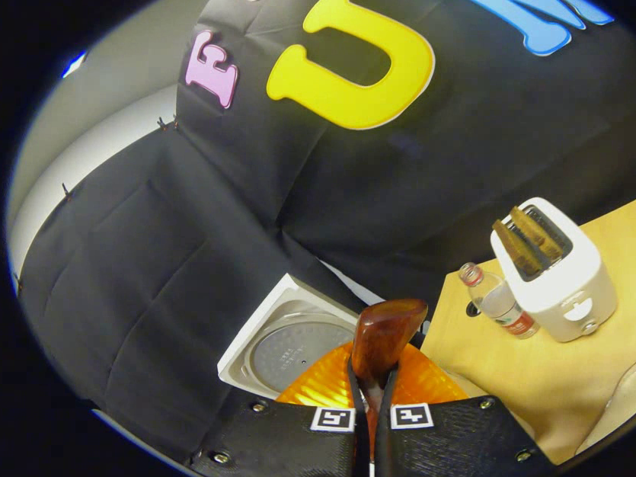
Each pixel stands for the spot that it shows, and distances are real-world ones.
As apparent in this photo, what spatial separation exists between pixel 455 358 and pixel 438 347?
7.4 centimetres

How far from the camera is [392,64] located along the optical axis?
0.31 metres

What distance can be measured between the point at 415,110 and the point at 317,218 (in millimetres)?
409

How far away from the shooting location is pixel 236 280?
1.05 m

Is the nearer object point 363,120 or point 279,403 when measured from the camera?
point 279,403

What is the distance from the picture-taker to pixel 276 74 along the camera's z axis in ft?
1.45

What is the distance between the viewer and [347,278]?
2.537 ft

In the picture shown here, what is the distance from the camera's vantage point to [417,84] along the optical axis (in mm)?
322

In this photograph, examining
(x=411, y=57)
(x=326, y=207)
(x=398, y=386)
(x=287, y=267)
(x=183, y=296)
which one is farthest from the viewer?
(x=183, y=296)

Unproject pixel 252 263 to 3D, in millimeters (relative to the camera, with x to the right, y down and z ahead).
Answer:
(-253, 105, 908)

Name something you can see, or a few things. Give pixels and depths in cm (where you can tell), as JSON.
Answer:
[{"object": "white toaster", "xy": [554, 286], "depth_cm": 16.2}, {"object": "wooden table", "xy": [566, 369]}, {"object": "wooden spoon", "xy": [379, 338], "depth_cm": 8.6}, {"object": "small plastic bottle", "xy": [499, 302], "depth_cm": 25.1}, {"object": "cooker lid", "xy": [292, 345]}]

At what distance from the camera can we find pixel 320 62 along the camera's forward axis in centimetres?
37.7

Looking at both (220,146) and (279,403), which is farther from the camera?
(220,146)

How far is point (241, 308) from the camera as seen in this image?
114.4 centimetres

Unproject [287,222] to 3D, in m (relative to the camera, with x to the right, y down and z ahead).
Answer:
(-0.094, -0.053, 0.740)

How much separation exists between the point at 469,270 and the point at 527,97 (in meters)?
0.34

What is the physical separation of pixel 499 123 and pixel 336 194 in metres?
0.42

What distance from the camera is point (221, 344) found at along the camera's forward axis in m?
0.98
